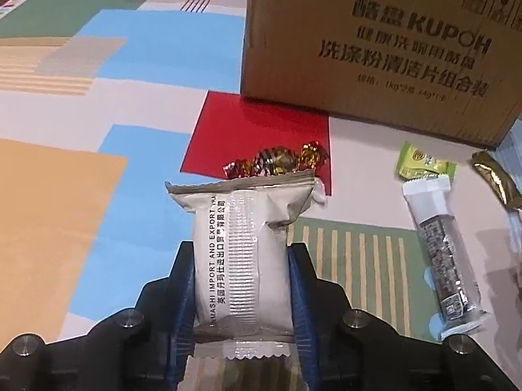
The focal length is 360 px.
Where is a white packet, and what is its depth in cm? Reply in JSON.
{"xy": [245, 217], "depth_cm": 10.6}
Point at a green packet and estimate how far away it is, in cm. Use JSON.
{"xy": [414, 164], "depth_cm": 22.5}
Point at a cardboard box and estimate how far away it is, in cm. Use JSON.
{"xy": [376, 16], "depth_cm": 20.1}
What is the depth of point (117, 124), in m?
0.249
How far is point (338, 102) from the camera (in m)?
0.255
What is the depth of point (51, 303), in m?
0.156
